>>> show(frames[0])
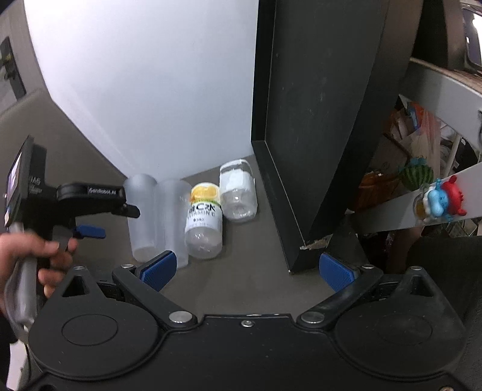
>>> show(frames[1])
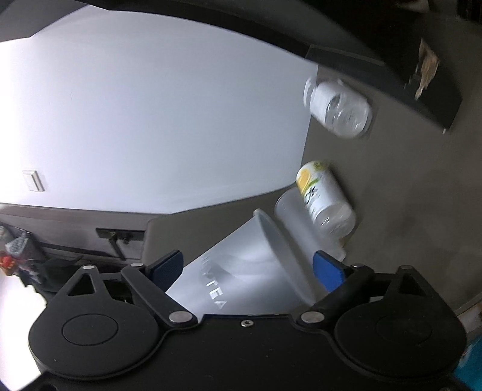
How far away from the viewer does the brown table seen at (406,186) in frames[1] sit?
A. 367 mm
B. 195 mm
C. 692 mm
B
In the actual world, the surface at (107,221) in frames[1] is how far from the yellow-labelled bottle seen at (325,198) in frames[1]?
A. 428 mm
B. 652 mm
B
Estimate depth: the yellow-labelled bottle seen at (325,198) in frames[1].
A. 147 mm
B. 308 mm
B
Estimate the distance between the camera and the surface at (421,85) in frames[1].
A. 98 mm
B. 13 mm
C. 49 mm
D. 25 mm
A
